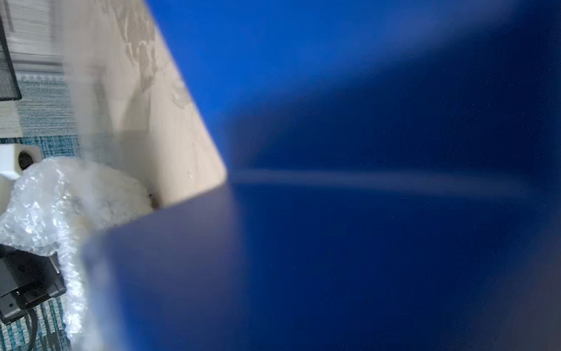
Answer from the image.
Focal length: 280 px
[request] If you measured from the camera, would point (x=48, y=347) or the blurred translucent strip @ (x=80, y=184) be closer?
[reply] The blurred translucent strip @ (x=80, y=184).
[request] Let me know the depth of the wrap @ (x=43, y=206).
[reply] Approximately 8.1 inches.
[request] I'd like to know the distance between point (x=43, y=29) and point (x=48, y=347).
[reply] Approximately 25.7 inches.
